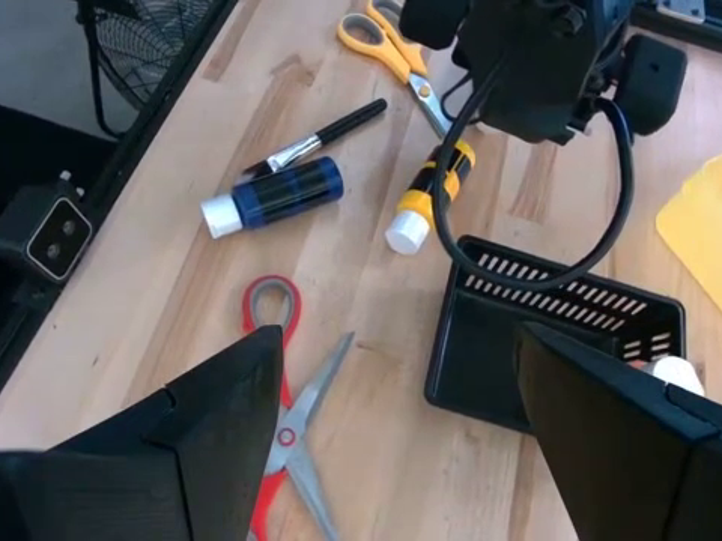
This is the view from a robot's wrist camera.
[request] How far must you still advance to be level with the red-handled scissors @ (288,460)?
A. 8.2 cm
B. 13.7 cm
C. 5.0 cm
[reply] B.
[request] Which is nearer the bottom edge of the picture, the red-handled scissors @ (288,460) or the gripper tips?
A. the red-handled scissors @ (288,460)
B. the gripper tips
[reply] A.
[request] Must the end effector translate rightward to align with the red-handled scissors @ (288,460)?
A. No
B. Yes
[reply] A.
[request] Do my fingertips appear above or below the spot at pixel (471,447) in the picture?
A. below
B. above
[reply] B.
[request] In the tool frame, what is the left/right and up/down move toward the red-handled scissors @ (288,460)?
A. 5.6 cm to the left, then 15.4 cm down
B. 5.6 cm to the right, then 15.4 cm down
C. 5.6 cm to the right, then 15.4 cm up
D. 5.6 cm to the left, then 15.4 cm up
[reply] A.
